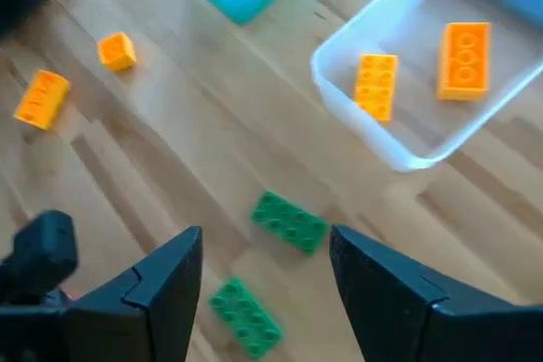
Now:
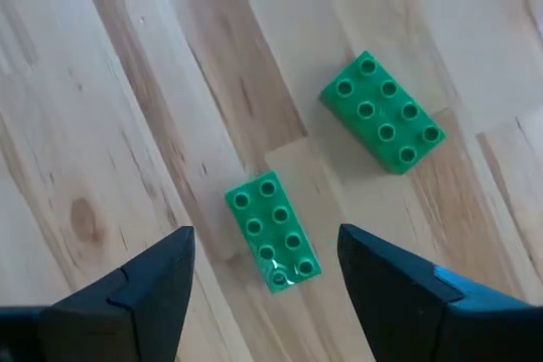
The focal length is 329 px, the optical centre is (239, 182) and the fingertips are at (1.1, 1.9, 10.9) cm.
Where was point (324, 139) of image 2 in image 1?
[263, 244]
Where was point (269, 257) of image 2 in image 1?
[244, 336]
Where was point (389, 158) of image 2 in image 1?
[300, 248]
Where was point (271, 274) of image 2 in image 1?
[248, 347]
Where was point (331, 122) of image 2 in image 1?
[264, 232]
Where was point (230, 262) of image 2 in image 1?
[227, 349]
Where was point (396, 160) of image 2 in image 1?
[304, 248]
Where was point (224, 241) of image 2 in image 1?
[217, 333]
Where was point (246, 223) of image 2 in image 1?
[224, 316]
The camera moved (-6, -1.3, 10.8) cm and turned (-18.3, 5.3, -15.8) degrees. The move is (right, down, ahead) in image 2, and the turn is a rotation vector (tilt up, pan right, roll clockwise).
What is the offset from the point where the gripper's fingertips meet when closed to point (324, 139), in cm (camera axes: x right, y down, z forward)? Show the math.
In image 1: (263, 244)
Lens distortion: small
With the camera's turn undone = (263, 244) rotated by (18.3, -5.3, 15.8) degrees = (229, 139)
Shift in x = 229 − 324 = -95 px
Pixels from centre = 229 − 239 = -10 px
Depth = (focal length × move right − pixels from centre × move ahead) ÷ shift = (329 × (-6) − (-10) × 10.8) ÷ (-95) = (-1974 − (-108)) ÷ (-95) = -1866 ÷ (-95) = 19.6 cm
Right of the camera = (x − centre x) × depth ÷ focal length = (324 − 239) × 19.6 ÷ 329 = 5.1 cm
Down from the camera = (y − centre y) × depth ÷ focal length = (139 − 182) × 19.6 ÷ 329 = -2.6 cm
Offset = (right, down, depth) − fingertips = (5.1, -2.6, 19.6) − (1.1, 1.9, 10.9) = (4.0, -4.5, 8.7) cm
Between the fingers? no
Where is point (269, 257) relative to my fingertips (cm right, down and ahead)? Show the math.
In image 1: (244, 336)
Lens distortion: small
With the camera's turn undone = (244, 336) rotated by (18.3, -5.3, 15.8) degrees = (189, 215)
Shift in x = 189 − 269 = -80 px
Pixels from centre = 189 − 239 = -50 px
Depth = (focal length × move right − pixels from centre × move ahead) ÷ shift = (329 × (-6) − (-50) × 10.8) ÷ (-80) = (-1974 − (-540)) ÷ (-80) = -1434 ÷ (-80) = 17.9 cm
Right of the camera = (x − centre x) × depth ÷ focal length = (269 − 239) × 17.9 ÷ 329 = 1.6 cm
Down from the camera = (y − centre y) × depth ÷ focal length = (257 − 182) × 17.9 ÷ 329 = 4.1 cm
Offset = (right, down, depth) − fingertips = (1.6, 4.1, 17.9) − (1.1, 1.9, 10.9) = (0.5, 2.2, 7.0) cm
Between the fingers? no
